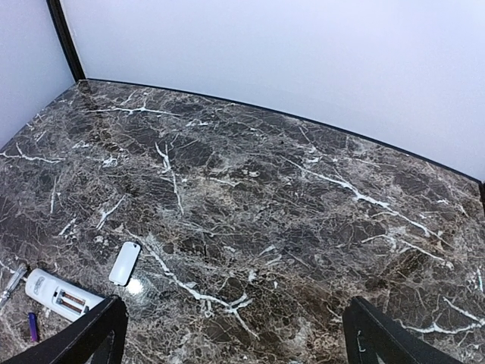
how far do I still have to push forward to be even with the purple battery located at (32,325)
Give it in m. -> 0.071
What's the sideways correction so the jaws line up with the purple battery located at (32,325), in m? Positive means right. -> -0.277
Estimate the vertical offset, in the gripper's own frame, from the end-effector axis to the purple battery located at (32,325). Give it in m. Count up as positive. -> -0.192
